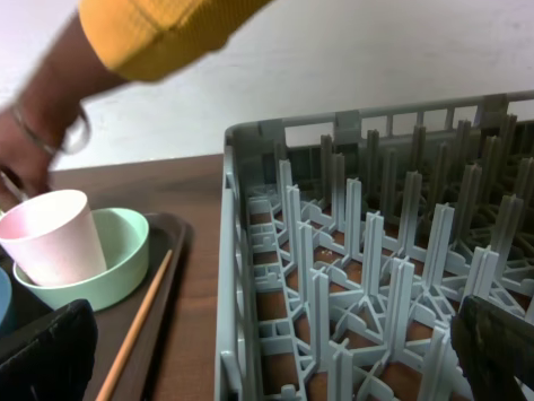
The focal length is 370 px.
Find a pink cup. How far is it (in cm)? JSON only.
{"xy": [47, 236], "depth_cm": 30.7}
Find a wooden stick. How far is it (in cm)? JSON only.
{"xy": [115, 372], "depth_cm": 28.1}
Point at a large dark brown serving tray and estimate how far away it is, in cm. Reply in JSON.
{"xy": [171, 232], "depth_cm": 43.5}
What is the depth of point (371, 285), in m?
0.303
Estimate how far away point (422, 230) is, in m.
0.387
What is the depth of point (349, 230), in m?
0.347
